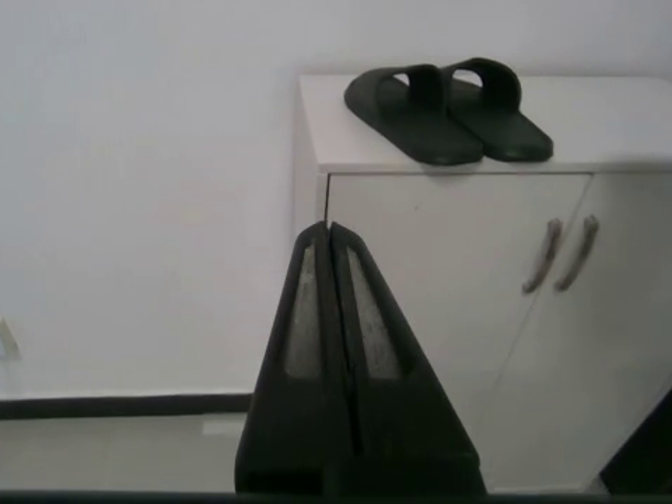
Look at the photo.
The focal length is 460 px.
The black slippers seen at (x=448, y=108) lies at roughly 40.0 centimeters from the camera.
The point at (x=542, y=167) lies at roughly 35.6 centimeters from the camera.
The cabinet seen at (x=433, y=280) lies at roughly 40.6 centimeters from the camera.
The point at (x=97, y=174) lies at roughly 53.5 centimeters from the camera.
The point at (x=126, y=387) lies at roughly 75.6 centimeters from the camera.
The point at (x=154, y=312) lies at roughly 67.2 centimeters from the camera.
